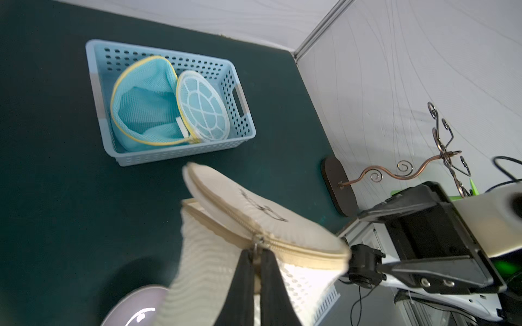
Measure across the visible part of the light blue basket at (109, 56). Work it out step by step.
Actual size ~ 30.0 cm
Opposite edges: (95, 105), (239, 80)
Apparent size = sqrt((239 - 95)**2 + (105 - 80)**2) = 146 px
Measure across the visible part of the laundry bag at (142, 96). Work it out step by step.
Actual size ~ 13.9 cm
Opposite edges: (132, 65), (159, 146)
Apparent size = sqrt((159 - 132)**2 + (146 - 65)**2) = 85 px
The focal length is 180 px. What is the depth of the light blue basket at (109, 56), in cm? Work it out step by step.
Depth = focal length * actual size / apparent size = 180 * 30.0 / 146 = 37.0 cm
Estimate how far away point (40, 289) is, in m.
0.259
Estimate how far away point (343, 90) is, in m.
0.746
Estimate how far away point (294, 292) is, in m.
0.107
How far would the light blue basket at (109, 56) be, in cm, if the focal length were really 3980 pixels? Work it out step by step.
Depth = focal length * actual size / apparent size = 3980 * 30.0 / 146 = 817.8 cm
